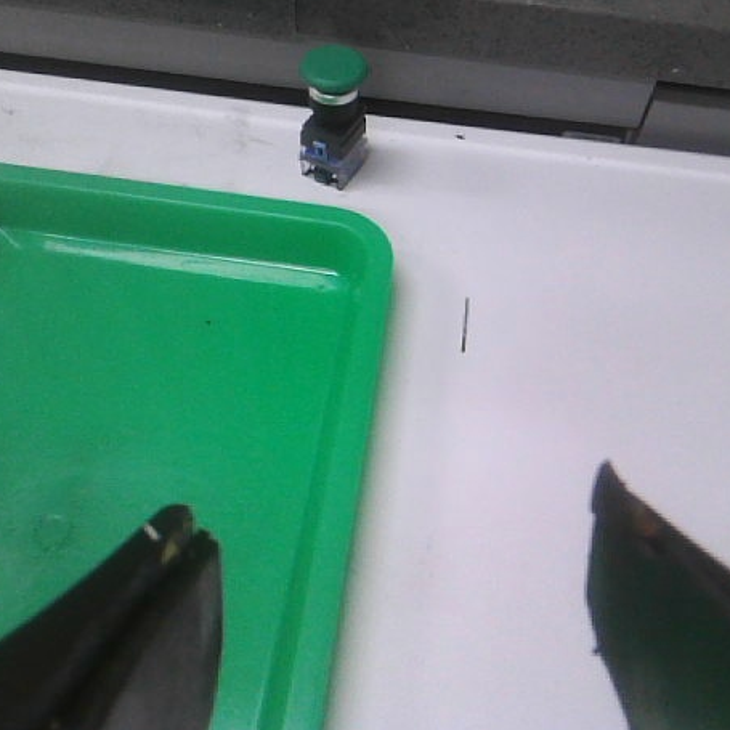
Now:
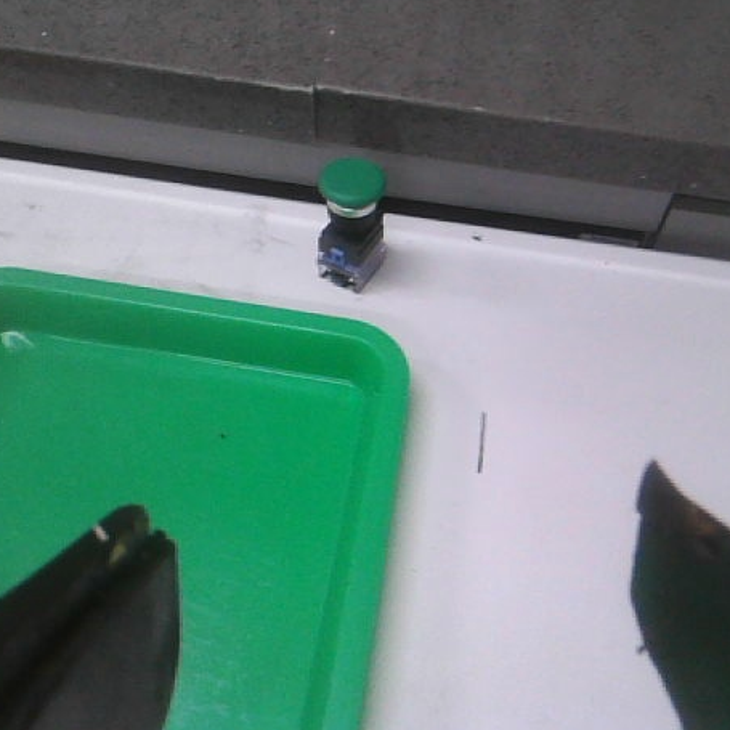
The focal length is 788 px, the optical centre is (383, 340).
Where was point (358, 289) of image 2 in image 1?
[341, 186]
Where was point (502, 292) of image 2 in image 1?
[486, 187]
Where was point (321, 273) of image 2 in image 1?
[304, 171]
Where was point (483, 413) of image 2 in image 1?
[467, 298]
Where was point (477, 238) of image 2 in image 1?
[460, 137]
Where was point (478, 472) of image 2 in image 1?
[462, 352]
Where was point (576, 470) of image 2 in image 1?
[561, 350]
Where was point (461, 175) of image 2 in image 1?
[443, 70]
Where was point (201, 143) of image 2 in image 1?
[178, 43]
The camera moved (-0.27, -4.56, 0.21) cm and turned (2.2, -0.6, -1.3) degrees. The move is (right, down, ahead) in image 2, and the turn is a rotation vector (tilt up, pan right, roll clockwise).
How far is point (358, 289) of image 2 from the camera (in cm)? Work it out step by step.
Same point in image 1: (341, 186)
Lens distortion: small
Without the rotation = (341, 186) rotated by (-2.2, 0.6, 1.3) degrees = (353, 216)
Parallax in y = 216 - 289 = -73 px
Pixels from centre = 216 - 340 = -124 px
Depth = (focal length * move down - pixels from centre * move ahead) / parallax = (788 * (-4.56) - (-124) * 0.21) / (-73) = (-3593.28 - (-26.04)) / (-73) = -3567.24 / (-73) = 48.9 cm
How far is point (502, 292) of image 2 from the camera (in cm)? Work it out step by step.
Same point in image 1: (486, 187)
Lens distortion: small
Without the rotation = (486, 187) rotated by (-2.2, 0.6, 1.3) degrees = (497, 220)
Parallax in y = 220 - 292 = -72 px
Pixels from centre = 220 - 340 = -120 px
Depth = (focal length * move down - pixels from centre * move ahead) / parallax = (788 * (-4.56) - (-120) * 0.21) / (-72) = (-3593.28 - (-25.2)) / (-72) = -3568.08 / (-72) = 49.6 cm
